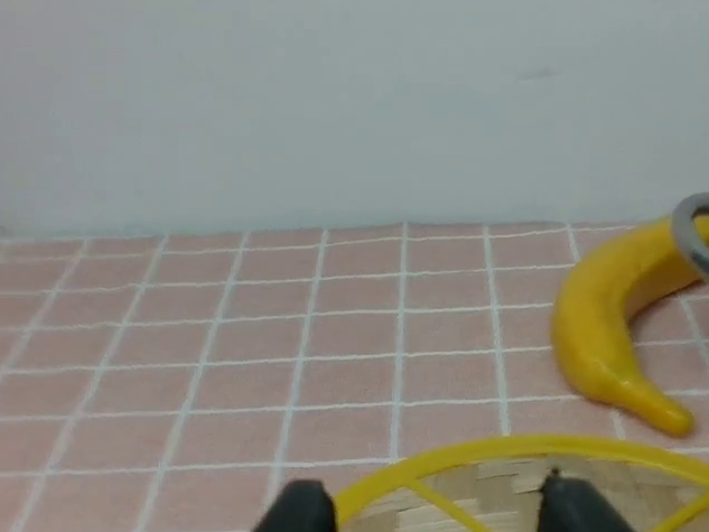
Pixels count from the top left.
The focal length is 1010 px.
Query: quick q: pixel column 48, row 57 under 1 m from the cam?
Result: Yes
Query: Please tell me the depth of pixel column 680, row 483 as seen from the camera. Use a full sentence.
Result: The z-distance from the camera to pixel column 680, row 483 is 0.351 m.
